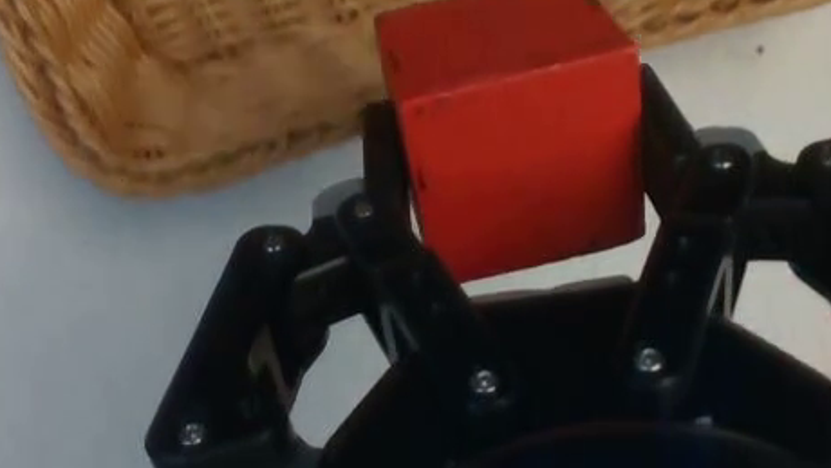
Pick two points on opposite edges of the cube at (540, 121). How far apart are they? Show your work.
Actual size ≈ 4.5 cm
Edges: (404, 152), (642, 98)
Apparent size = √((642 − 404)² + (152 − 98)²) = 244 px
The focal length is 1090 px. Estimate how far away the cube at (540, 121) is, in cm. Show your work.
Depth = focal length × actual size ÷ apparent size = 1090 × 4.5 ÷ 244 = 20.1 cm
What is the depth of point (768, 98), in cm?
44.1
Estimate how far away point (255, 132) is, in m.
0.356
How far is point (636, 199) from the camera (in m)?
0.219
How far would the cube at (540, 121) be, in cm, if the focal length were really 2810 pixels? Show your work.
Depth = focal length × actual size ÷ apparent size = 2810 × 4.5 ÷ 244 = 51.8 cm
